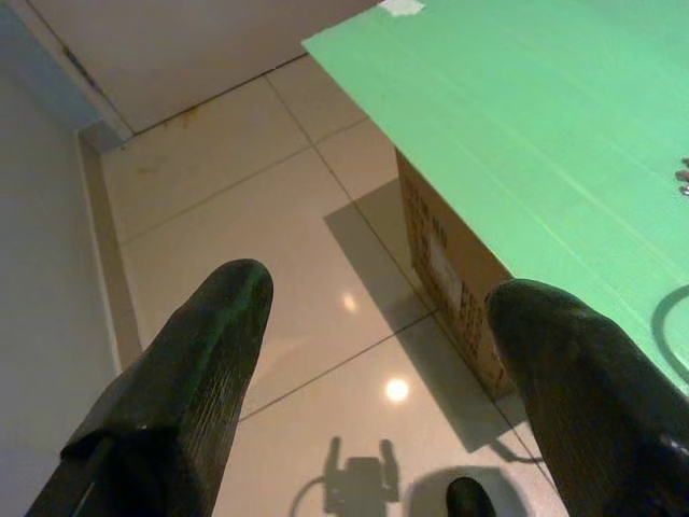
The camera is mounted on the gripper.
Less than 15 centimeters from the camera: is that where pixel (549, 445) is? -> yes
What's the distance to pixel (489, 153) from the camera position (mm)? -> roughly 322 millimeters
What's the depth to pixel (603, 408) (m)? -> roughly 0.062 meters
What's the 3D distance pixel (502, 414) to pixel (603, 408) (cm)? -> roughly 72.4 centimeters
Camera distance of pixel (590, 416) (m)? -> roughly 0.065 meters
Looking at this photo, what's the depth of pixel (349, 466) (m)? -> roughly 0.712 meters
